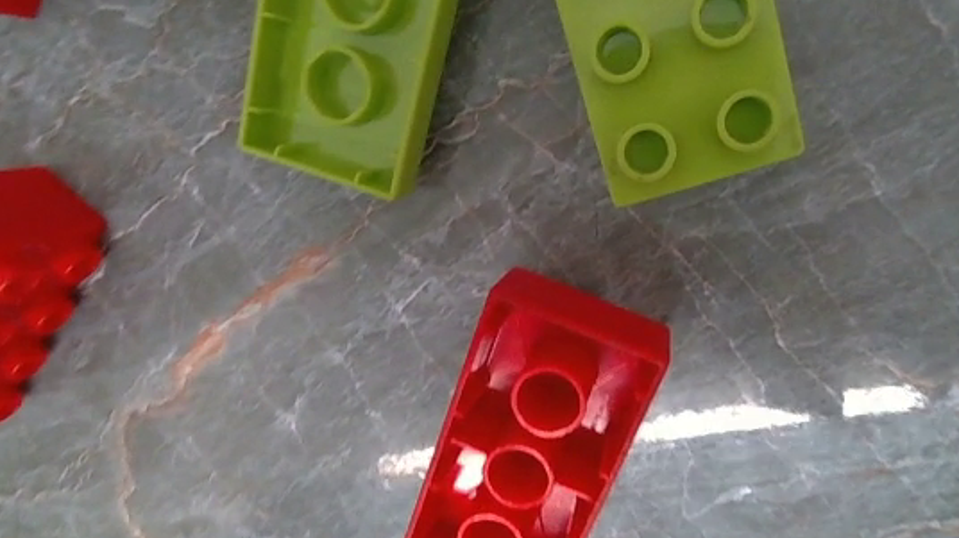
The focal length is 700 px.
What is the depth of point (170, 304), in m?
0.157
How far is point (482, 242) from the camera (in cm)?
13.7
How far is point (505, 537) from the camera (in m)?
0.134
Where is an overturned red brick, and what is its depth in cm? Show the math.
Position in the image: (535, 447)
Edges: (446, 417), (611, 486)
Span in the image = sqrt((611 - 446)**2 + (486 - 417)**2) = 179 px
Physical span ~ 3.1 cm
Depth = focal length * physical span / span in the image = 700 * 3.1 / 179 = 12.1 cm
